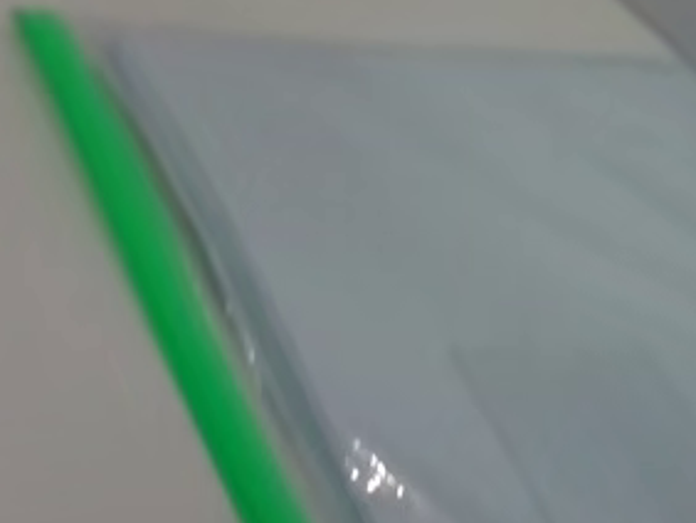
How far does the zipper at (235, 410) lie from the point of view of this shot? I need it in inches.

about 10.8 in

distance from camera to the spot at pixel (45, 119)? I need it in inches.

about 12.3 in

How far is the spot at pixel (443, 386) from me, looking through this camera? I need it in inches.

about 12.0 in

i need the depth for the spot at pixel (571, 309)
I need it in inches.

about 13.5 in

